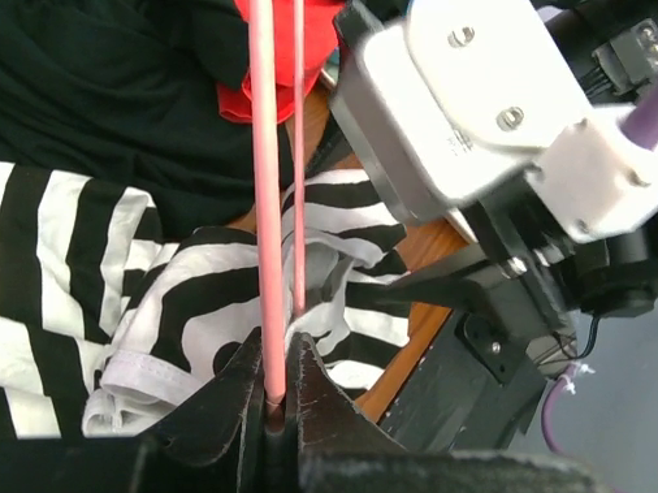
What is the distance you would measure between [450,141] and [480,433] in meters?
0.372

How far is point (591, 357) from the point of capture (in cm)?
53.3

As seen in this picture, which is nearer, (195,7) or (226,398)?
(226,398)

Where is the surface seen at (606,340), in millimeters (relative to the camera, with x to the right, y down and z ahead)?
(304, 103, 559)

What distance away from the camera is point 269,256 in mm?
93

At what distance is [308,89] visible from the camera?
39.2 centimetres

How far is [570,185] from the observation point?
0.318 feet

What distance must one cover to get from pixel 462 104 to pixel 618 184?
31 millimetres

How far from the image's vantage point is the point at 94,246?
10.71 inches

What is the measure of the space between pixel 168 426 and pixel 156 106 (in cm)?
26.1

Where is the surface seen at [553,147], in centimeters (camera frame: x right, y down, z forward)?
(4.3, -1.9, 9.9)

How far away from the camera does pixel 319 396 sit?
9.3 cm

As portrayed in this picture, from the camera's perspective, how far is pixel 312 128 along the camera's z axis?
1.365 feet

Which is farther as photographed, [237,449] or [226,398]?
[226,398]

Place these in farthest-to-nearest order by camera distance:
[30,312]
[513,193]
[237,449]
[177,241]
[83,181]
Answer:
[177,241] > [83,181] > [30,312] > [513,193] > [237,449]

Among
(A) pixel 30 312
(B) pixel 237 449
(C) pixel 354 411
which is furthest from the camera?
(A) pixel 30 312

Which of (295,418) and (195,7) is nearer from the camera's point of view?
(295,418)

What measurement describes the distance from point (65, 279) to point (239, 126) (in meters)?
0.150

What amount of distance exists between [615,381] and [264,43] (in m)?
0.588

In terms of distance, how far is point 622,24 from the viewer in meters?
0.161

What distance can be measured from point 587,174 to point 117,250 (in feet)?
0.823

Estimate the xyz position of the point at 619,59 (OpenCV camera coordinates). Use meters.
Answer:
(0.090, -0.058, 0.160)

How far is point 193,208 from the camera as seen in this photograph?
1.009ft
